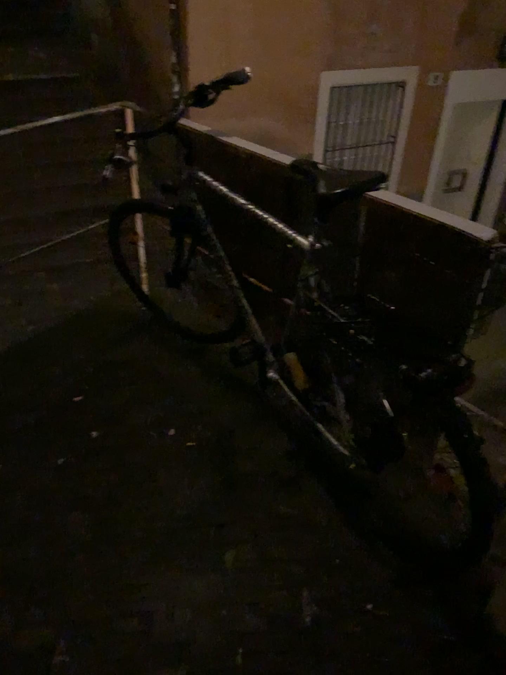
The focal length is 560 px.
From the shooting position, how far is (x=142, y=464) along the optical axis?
1872 millimetres

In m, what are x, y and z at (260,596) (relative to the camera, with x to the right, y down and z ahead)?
(0.02, 0.71, 1.50)

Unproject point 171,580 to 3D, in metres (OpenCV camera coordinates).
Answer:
(-0.22, 0.68, 1.52)

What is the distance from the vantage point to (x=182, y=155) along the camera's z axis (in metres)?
1.78

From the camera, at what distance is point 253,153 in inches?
73.3

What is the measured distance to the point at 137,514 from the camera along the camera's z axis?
1705mm

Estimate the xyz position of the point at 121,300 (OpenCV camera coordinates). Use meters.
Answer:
(-0.64, -0.14, 2.73)

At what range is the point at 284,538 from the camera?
1649 mm

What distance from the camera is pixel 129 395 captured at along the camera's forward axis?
7.07ft

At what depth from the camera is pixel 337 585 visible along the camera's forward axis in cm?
153

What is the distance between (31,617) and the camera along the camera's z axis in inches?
56.1

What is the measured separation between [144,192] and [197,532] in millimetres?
1190

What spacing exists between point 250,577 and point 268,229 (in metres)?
1.12

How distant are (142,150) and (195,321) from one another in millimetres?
787

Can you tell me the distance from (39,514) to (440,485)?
1164mm

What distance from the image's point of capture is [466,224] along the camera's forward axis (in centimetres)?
135
